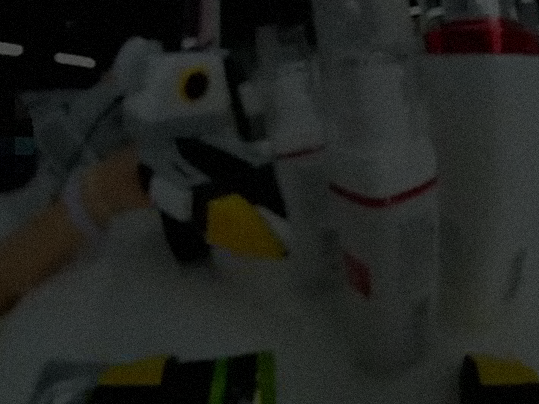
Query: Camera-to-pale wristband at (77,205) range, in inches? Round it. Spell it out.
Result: Eleven inches.
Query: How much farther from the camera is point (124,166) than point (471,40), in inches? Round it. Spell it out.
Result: Seven inches.
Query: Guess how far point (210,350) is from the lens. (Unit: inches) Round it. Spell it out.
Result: Six inches.
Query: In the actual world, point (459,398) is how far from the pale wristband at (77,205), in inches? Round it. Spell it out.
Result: Thirteen inches.
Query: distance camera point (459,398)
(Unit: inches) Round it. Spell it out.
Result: Four inches.
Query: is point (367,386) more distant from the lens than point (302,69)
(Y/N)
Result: N.
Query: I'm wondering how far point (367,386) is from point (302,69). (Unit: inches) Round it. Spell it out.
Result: Six inches.
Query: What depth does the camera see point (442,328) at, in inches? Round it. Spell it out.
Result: Five inches.
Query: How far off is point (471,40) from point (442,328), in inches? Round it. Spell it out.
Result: Five inches.
